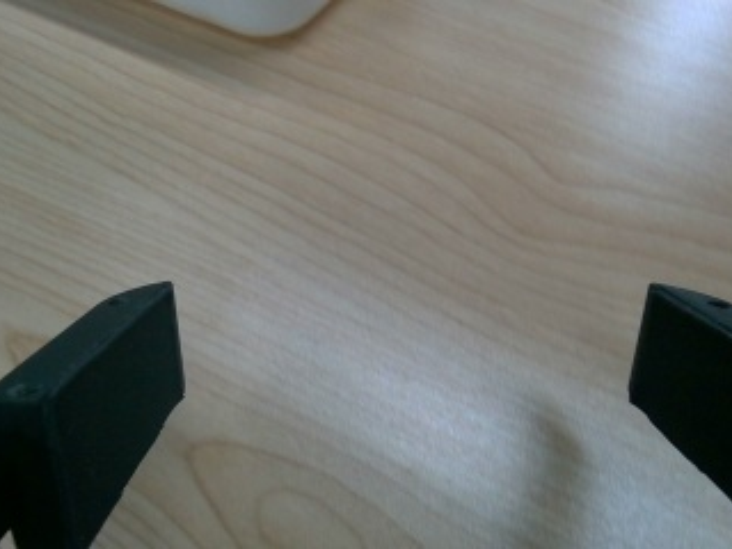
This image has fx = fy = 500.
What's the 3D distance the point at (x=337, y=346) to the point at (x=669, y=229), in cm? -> 10.2 centimetres
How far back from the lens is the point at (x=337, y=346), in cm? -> 12.4 centimetres
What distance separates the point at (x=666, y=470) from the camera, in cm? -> 11.0 centimetres
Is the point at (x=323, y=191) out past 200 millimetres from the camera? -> no
